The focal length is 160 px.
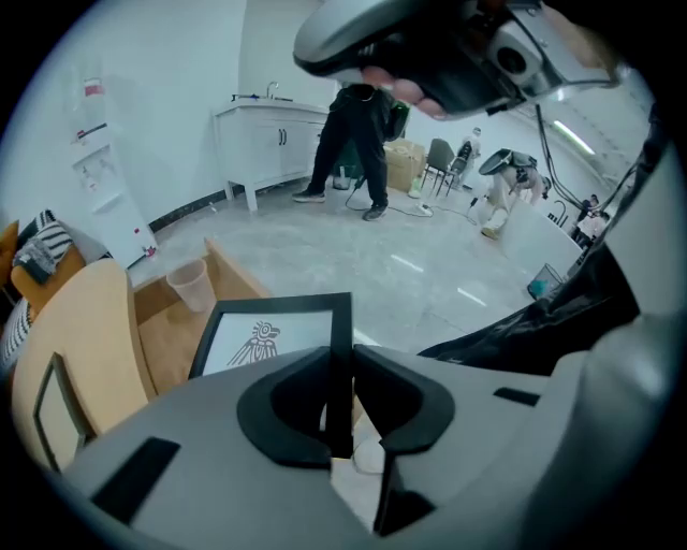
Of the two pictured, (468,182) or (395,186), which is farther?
(468,182)

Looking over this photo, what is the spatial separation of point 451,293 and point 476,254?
0.699m

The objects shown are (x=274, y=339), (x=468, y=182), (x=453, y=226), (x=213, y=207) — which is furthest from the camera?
(x=468, y=182)

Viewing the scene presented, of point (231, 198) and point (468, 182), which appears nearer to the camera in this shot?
point (231, 198)

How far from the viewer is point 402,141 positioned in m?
1.845

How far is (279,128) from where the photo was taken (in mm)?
913

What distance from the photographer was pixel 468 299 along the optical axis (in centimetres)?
77.9

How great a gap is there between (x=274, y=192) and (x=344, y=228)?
86.1 centimetres

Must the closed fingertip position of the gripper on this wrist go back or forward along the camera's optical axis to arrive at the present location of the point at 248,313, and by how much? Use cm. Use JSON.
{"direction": "forward", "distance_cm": 2.5}

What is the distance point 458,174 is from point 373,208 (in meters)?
2.029

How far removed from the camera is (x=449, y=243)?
1.181 metres

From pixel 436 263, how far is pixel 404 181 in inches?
55.97

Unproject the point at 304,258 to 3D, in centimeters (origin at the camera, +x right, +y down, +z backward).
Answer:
(-19.6, -5.9, -82.1)

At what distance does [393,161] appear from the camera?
1780 mm

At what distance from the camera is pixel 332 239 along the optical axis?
97.6cm

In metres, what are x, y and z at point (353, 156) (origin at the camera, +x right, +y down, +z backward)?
(0.136, -1.364, -1.715)

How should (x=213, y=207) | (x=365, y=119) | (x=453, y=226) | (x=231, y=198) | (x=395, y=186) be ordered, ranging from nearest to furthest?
(x=365, y=119) < (x=213, y=207) < (x=231, y=198) < (x=453, y=226) < (x=395, y=186)

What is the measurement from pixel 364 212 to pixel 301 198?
0.543 m

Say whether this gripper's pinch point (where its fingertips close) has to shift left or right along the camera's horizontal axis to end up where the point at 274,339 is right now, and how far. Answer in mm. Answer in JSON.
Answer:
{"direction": "left", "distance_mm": 64}

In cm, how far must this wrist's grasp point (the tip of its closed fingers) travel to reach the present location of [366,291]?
62.6

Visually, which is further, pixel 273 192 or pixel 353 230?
pixel 273 192

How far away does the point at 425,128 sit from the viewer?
2.620 m

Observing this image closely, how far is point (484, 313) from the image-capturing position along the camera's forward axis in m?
0.721

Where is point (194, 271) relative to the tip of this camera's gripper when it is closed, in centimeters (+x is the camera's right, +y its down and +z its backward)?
(-25.7, -5.1, -10.8)

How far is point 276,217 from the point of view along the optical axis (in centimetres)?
107.5

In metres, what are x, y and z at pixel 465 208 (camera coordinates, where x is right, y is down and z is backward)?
(1.877, -0.929, -2.045)

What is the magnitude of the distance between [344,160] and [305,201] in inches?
32.08
